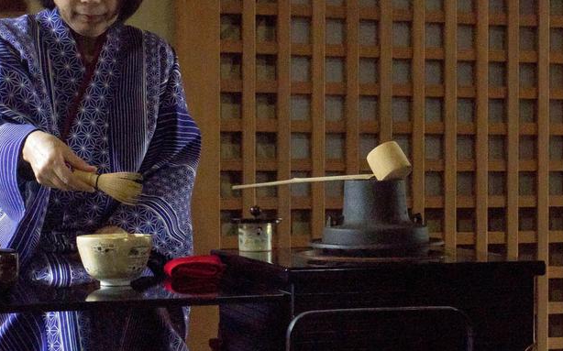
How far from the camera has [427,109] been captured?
3.78 meters

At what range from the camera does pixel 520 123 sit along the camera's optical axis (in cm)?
387

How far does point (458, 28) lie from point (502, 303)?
1.99m

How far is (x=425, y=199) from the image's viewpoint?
3748 mm

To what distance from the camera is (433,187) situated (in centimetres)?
381

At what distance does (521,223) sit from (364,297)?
2095mm

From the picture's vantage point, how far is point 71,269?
7.13ft

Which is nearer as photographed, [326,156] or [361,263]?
[361,263]

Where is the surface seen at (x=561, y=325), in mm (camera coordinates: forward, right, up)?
(3942, 1112, -597)

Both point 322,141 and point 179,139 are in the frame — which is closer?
point 179,139

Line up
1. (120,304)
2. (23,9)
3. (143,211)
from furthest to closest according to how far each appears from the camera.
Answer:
(23,9), (143,211), (120,304)

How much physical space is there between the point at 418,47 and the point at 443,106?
9.9 inches

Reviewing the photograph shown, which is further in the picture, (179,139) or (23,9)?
(23,9)

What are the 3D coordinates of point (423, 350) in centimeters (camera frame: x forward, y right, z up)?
(200, 28, -35)

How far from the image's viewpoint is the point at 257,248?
2357mm

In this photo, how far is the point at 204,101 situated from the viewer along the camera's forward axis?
137 inches

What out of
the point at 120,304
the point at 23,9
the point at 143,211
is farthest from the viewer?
the point at 23,9

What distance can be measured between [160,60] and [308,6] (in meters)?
1.23

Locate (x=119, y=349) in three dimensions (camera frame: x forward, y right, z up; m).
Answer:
(2.15, -0.34, -0.37)

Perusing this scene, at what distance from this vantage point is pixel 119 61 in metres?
2.41

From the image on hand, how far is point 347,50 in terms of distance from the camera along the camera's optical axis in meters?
3.64

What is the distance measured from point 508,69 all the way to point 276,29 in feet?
3.02

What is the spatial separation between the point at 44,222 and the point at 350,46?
5.47ft
